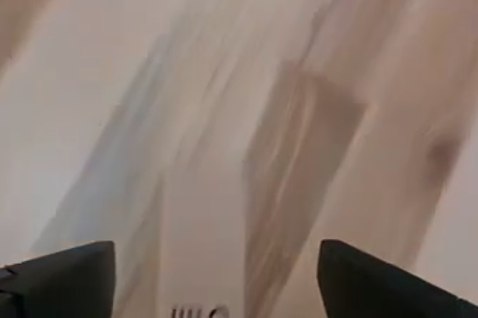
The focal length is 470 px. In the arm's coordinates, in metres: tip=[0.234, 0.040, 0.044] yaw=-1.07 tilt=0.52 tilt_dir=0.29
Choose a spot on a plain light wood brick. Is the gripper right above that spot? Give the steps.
Plain light wood brick: at (205, 284)
Spot straight below the gripper: (183, 261)
Error right in the picture ≈ 0.008 m
Error up in the picture ≈ -0.008 m
Picture right, in the arm's axes = (cos(yaw), sin(yaw)) = (cos(-1.07), sin(-1.07)) = (0.480, -0.877)
Picture up, in the arm's axes = (-sin(yaw), cos(yaw)) = (0.877, 0.480)
Move = error right * picture right + error up * picture up = 0.008 * (0.480, -0.877) + (-0.008) * (0.877, 0.480) = (-0.003, -0.011) m
New position = tip + move = (0.234, 0.040) + (-0.003, -0.011) = (0.231, 0.029) m
Length of the move = sqrt((-0.003)^2 + (-0.011)^2) = 0.011 m
Lined up (within 0.02 m)? 0.011 < 0.02, so yes
